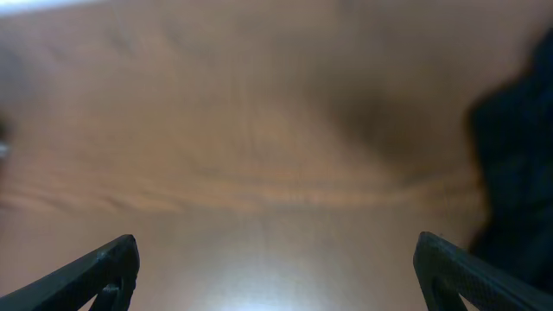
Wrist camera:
The point at (46, 282): less than 40mm from camera? Answer yes or no. Answer: No
Roughly how far is the point at (85, 111) from the point at (222, 294) in the actual scene in millimetres? Answer: 312mm
What is the depth value of the point at (393, 86) in millimetres? Answer: 313mm
Determine whether the point at (222, 294) is positioned farther from the camera than the point at (85, 111). Answer yes or no. Answer: No
Give me the depth of the point at (267, 290). Report lengths in millimetres. Answer: 287mm
Determine whether the point at (312, 232) is located at a distance greater than 610mm from the camera. Answer yes or no. Answer: No
distance camera the point at (331, 44)
Report lengths in millimetres. Answer: 341mm
